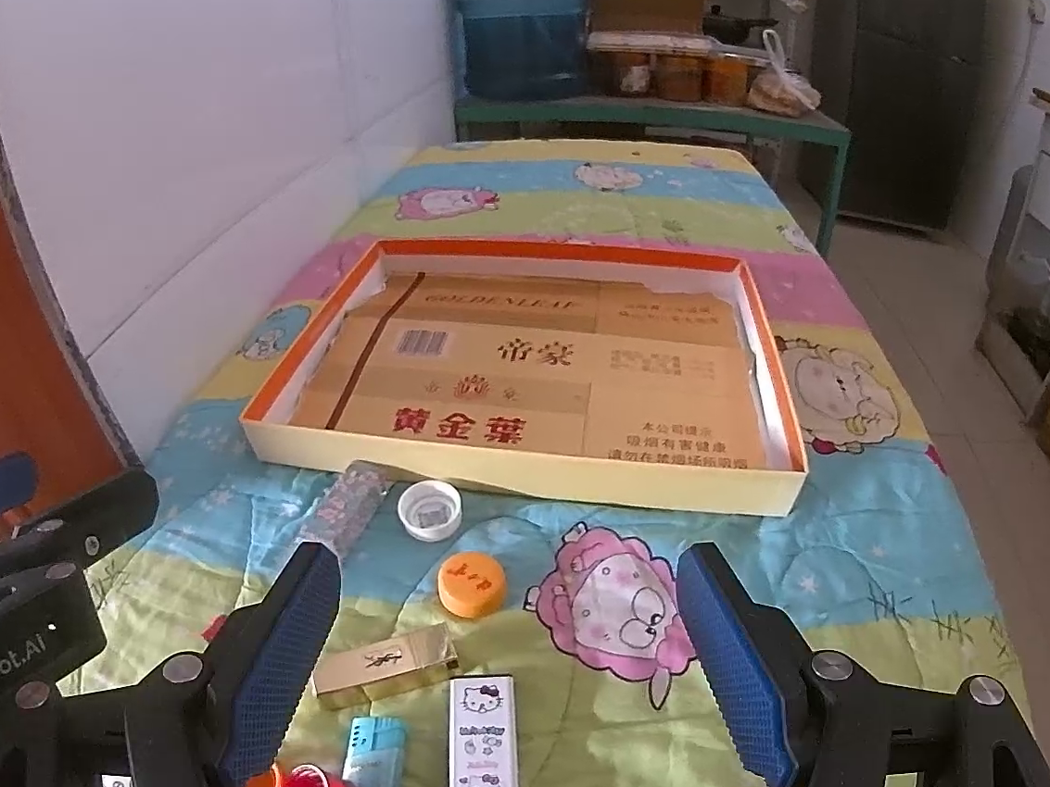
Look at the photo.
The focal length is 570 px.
The orange cap at (474, 582) width? A rough figure will do.
=> 29mm
What is the distance between the camera and the white Hello Kitty lighter at (484, 729)? A rough figure will do.
=> 188mm
Depth estimate for the orange cap at (474, 582), please. A rough figure will do.
=> 237mm
How much is the width of the white cap at (427, 507)? A rough figure will do.
=> 32mm
Where along the depth axis is the dark fridge at (885, 18), counting from the camera? A rough figure will do.
=> 1317mm
